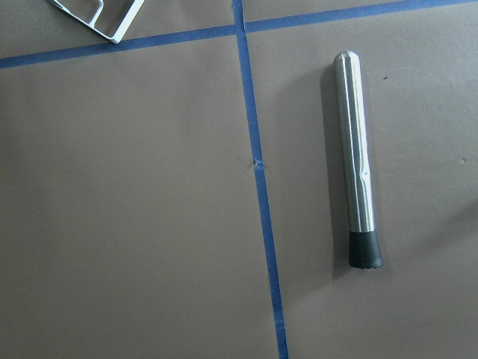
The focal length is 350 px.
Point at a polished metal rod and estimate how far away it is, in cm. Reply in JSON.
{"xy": [366, 256], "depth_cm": 33.4}
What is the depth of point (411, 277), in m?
0.359
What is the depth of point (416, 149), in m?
0.350
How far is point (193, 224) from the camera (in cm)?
35.6
